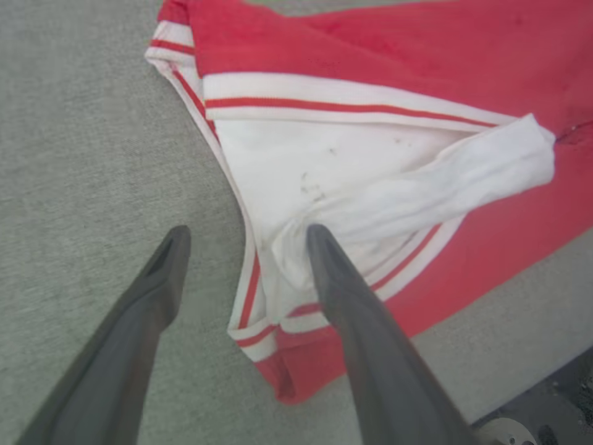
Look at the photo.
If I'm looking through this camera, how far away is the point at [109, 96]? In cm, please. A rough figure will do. approximately 13 centimetres
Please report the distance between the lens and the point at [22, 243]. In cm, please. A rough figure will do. approximately 12 centimetres
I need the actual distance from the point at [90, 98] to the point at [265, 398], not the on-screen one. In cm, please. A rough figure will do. approximately 16 centimetres
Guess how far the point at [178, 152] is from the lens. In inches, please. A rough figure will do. approximately 5 inches
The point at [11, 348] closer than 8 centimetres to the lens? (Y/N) N
